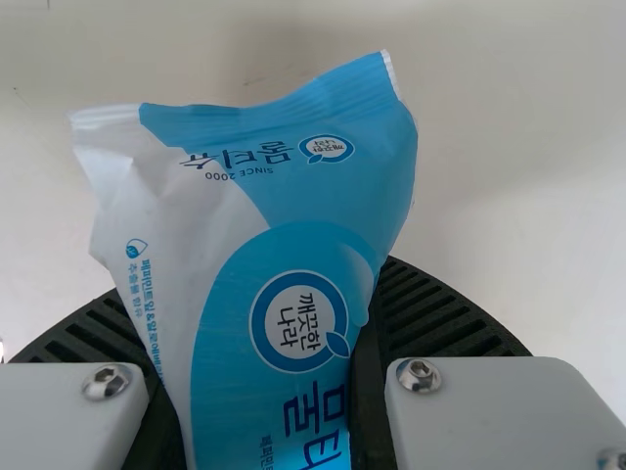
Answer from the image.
As far as I can tell, the point at (454, 345) is 3 inches from the camera.
Comparing the point at (589, 335) and the point at (400, 81), the more distant object is the point at (589, 335).
The real-world distance between the point at (205, 389) and the point at (483, 77) is approximately 6 inches.
